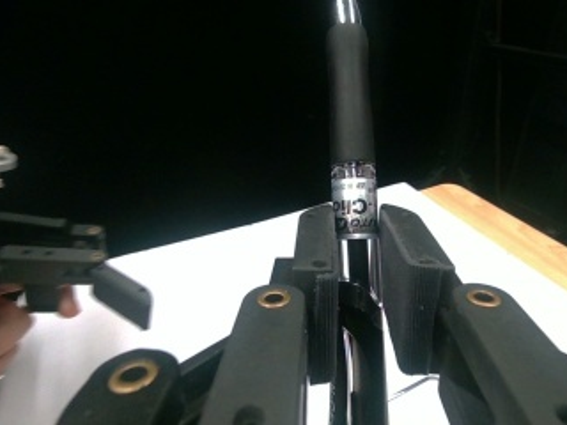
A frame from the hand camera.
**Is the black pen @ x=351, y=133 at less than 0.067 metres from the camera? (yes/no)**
No.

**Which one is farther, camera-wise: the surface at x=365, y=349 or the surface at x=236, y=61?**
The surface at x=236, y=61.

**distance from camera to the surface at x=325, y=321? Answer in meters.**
About 0.075 metres.

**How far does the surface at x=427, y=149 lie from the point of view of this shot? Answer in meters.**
About 1.305 metres.

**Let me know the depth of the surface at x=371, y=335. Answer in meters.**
About 0.091 metres.

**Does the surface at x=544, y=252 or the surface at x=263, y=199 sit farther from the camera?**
The surface at x=263, y=199.

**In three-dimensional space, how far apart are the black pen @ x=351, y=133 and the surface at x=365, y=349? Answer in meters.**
About 0.061 metres.

